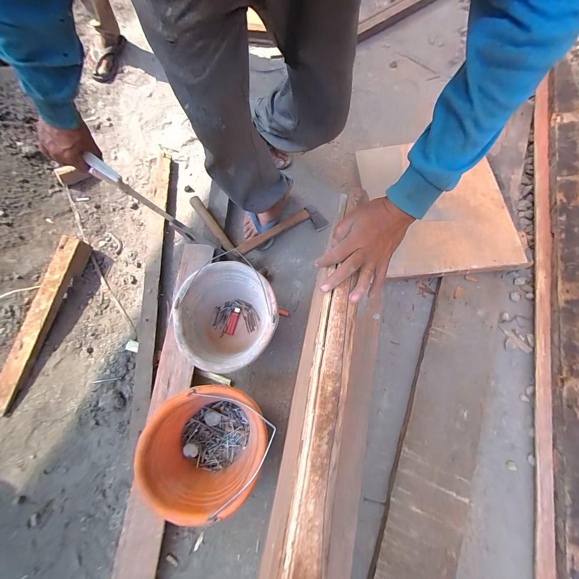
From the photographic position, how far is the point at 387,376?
2.432ft

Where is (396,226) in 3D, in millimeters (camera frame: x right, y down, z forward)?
(154, -91, 376)

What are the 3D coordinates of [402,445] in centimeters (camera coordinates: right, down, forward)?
(28.6, 39.4, 65.9)

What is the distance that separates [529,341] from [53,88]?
123.1cm

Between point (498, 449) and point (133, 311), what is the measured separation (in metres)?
1.087

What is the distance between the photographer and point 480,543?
62.6cm

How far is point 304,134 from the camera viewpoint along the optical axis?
0.661 metres

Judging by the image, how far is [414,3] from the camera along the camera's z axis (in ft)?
4.172

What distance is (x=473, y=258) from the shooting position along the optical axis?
75.6 centimetres

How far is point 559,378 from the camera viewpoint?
2.188 ft

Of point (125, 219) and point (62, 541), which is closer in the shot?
point (62, 541)

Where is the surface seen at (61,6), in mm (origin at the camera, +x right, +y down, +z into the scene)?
(-309, -383, 354)

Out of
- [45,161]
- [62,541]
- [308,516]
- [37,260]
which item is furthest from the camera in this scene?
[45,161]

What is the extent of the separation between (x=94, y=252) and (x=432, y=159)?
939 millimetres

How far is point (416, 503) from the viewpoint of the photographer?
0.619 m

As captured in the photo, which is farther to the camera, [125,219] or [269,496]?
[125,219]

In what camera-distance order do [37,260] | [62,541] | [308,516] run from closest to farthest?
[308,516] → [62,541] → [37,260]

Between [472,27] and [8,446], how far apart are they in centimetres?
114.9

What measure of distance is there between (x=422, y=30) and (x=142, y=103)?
1.305 metres

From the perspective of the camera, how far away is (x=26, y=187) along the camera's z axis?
0.852 meters

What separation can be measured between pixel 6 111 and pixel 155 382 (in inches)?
42.97

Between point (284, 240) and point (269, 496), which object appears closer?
point (269, 496)

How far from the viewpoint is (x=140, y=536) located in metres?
0.589
